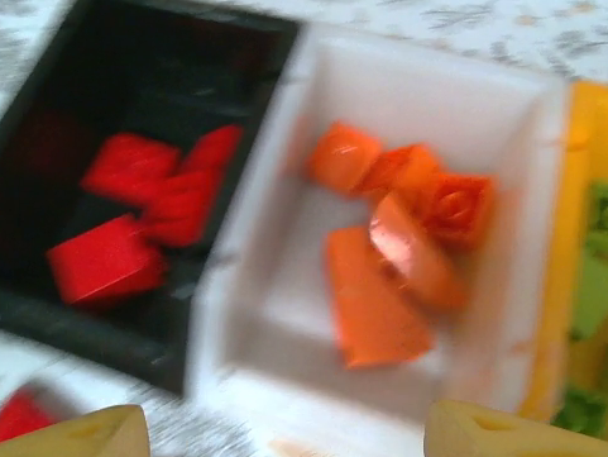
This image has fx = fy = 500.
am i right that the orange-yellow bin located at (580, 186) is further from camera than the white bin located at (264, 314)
no
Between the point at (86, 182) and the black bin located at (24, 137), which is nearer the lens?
black bin located at (24, 137)
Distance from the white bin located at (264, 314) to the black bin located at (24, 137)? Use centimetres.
14.5
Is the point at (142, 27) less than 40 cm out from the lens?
yes
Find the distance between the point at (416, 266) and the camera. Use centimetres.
22.6
